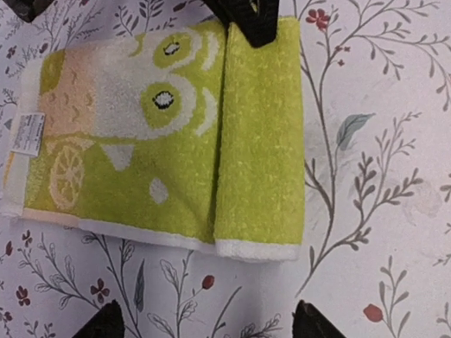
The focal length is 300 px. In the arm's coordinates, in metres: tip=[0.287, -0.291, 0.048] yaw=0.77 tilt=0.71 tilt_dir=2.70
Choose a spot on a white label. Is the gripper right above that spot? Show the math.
White label: pixel (28, 138)
Spot straight below the gripper: (235, 292)
Gap right in the picture ≈ -0.146 m
Gap up in the picture ≈ 0.092 m
Picture right, in the arm's axes = (cos(yaw), sin(yaw)) = (cos(0.77), sin(0.77)) = (0.718, 0.696)
Picture up, in the arm's axes = (-sin(yaw), cos(yaw)) = (-0.696, 0.718)
Move = gap right · picture right + gap up · picture up = -0.146 · (0.718, 0.696) + 0.092 · (-0.696, 0.718) = (-0.169, -0.036) m
Target = tip + move = (0.287, -0.291) + (-0.169, -0.036) = (0.118, -0.327) m
Length of the move = √((-0.169)² + (-0.036)²) = 0.173 m
Lined up (within 0.02 m)? 0.173 ≥ 0.02, so no
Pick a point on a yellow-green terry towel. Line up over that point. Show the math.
Yellow-green terry towel: pixel (161, 137)
Spot straight below the gripper: (235, 292)
Gap right in the picture ≈ -0.032 m
Gap up in the picture ≈ 0.075 m
Picture right, in the arm's axes = (cos(yaw), sin(yaw)) = (cos(0.77), sin(0.77)) = (0.718, 0.696)
Picture up, in the arm's axes = (-sin(yaw), cos(yaw)) = (-0.696, 0.718)
Move = gap right · picture right + gap up · picture up = -0.032 · (0.718, 0.696) + 0.075 · (-0.696, 0.718) = (-0.075, 0.032) m
Target = tip + move = (0.287, -0.291) + (-0.075, 0.032) = (0.212, -0.259) m
Length of the move = √((-0.075)² + 0.032²) = 0.082 m
Lined up before moving (within 0.02 m)? 0.082 ≥ 0.02, so no
